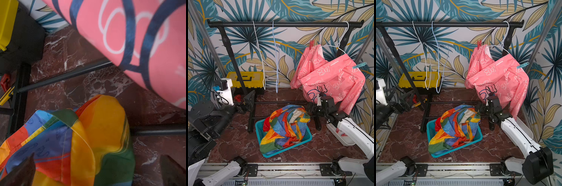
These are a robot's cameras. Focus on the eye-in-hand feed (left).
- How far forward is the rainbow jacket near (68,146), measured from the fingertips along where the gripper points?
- Roughly 3.0 cm ahead of the tips.
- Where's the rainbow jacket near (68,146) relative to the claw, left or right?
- Left.
